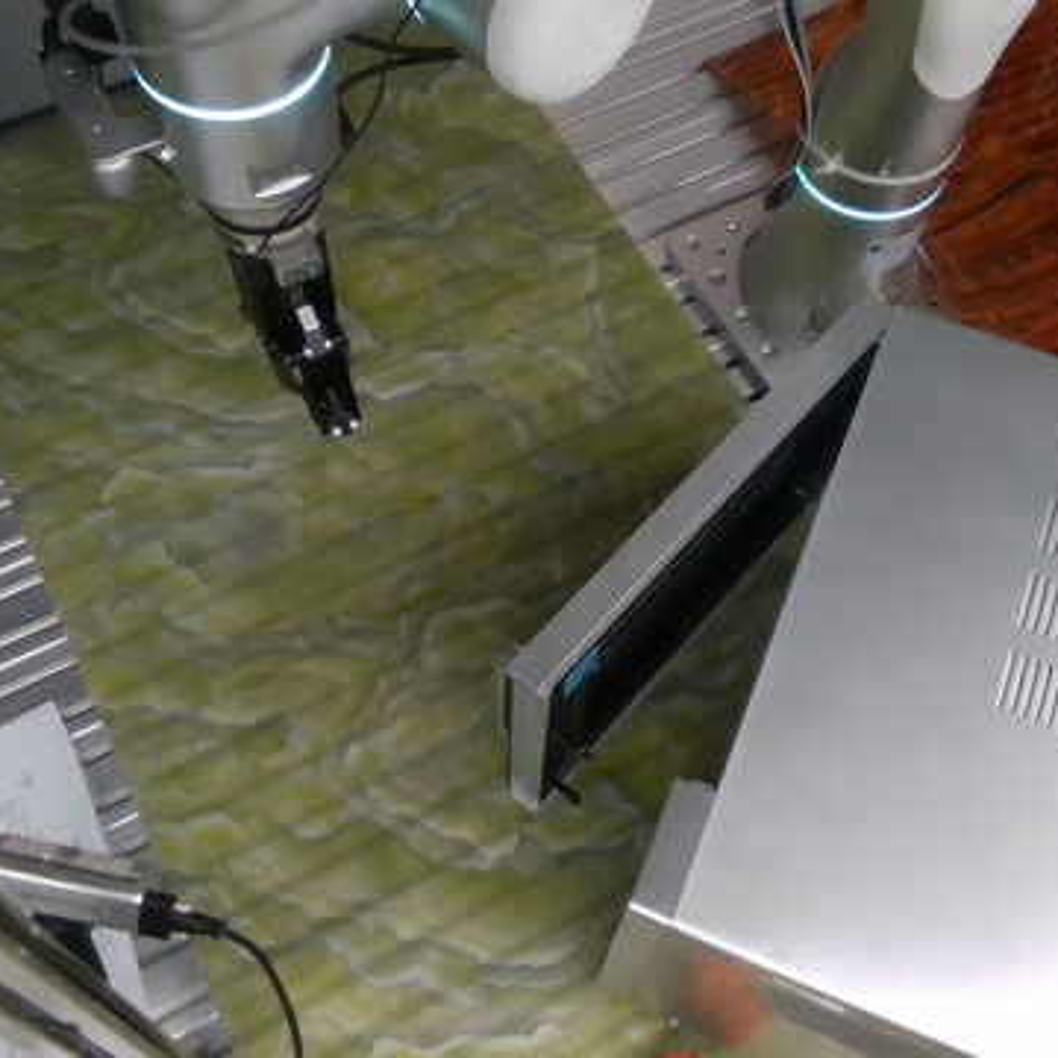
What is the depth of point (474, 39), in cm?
63.5
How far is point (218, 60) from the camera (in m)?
0.646
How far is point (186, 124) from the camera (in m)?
0.698
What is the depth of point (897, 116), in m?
0.989
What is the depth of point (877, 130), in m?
1.006
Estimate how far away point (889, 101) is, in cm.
98.1
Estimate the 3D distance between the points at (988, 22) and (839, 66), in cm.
12.5
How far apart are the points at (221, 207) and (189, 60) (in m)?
0.107
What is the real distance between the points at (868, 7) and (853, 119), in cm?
8.9
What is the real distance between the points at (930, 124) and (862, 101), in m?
0.053
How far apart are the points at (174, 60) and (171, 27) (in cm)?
2.0
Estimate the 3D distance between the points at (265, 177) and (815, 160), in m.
0.515
